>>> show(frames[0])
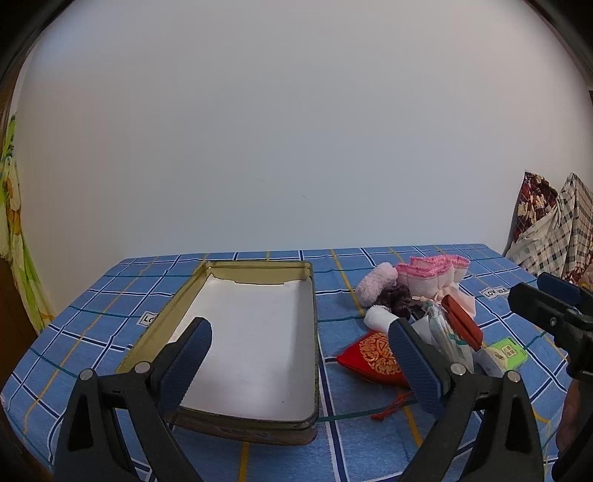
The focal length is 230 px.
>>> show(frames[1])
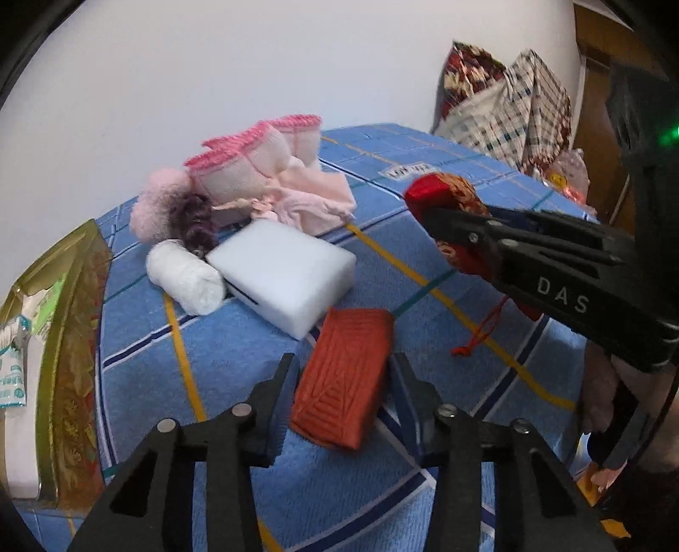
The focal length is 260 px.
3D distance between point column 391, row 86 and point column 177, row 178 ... 59.3 cm
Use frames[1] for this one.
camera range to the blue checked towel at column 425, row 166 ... 33.4 cm
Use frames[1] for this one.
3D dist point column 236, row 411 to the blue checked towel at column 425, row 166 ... 37.5 cm
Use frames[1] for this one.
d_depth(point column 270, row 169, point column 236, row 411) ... 12.0 cm
